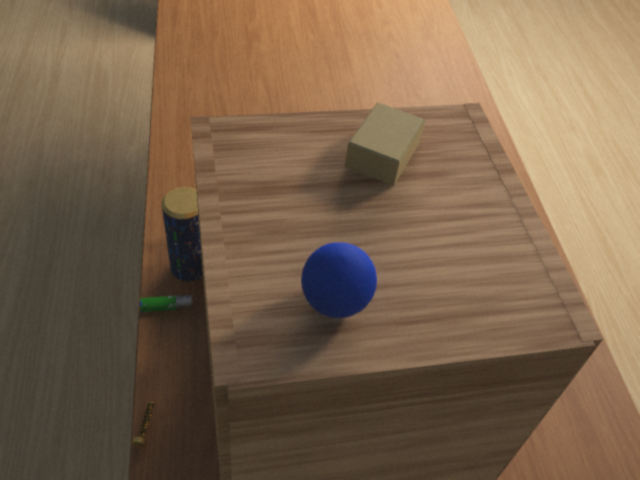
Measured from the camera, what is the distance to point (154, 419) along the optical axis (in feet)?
2.52

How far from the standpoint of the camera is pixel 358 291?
1.348ft

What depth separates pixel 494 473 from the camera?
0.61 metres

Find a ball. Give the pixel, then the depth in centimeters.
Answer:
(339,280), 40.7 centimeters

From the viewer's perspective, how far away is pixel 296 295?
0.45 metres

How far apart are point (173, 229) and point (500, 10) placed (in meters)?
2.20

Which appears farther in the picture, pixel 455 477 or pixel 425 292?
pixel 455 477

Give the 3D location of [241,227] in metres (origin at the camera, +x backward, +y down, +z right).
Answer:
(-0.487, -0.009, -0.057)

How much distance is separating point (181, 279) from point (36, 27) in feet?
5.85

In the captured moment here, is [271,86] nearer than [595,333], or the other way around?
[595,333]

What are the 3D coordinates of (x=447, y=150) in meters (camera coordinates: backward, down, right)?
(-0.562, -0.075, 0.107)

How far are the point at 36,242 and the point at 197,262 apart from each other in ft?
3.24

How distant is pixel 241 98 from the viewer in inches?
45.77

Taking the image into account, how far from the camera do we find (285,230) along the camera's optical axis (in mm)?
488

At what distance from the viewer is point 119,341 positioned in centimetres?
152.1

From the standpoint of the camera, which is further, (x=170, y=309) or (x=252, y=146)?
(x=170, y=309)

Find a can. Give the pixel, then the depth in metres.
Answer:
(183, 233), 0.819 metres

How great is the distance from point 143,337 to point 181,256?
112 millimetres

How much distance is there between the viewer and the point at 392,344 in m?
0.43
